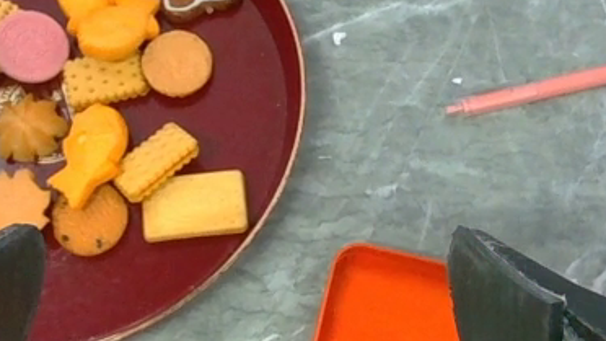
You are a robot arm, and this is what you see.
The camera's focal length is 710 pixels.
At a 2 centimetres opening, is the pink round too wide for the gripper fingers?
yes

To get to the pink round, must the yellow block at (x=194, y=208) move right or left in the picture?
left

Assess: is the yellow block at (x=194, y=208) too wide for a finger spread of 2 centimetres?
yes

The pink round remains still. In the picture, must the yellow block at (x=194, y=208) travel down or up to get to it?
up

